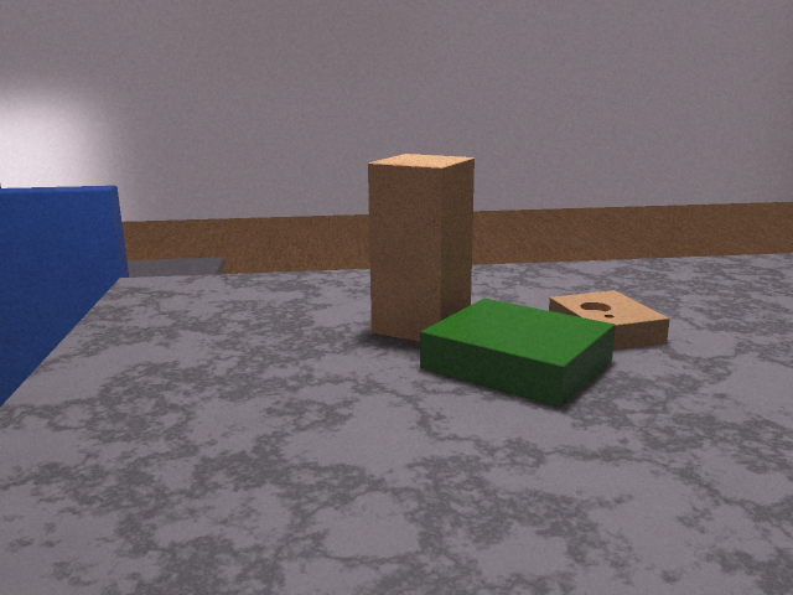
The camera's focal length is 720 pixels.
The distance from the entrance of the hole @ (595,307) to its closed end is 0.3 inches.
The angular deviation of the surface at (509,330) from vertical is 90 degrees.
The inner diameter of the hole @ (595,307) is 1.2 inches.
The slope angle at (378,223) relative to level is 90 degrees.
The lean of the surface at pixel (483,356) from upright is 0 degrees.
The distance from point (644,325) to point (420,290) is 8.4 inches.
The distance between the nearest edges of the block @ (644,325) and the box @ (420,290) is 3.2 inches.
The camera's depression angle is 18 degrees.
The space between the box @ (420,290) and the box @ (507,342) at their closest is 0.5 inches.
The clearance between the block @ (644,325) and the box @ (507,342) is 0.4 inches.
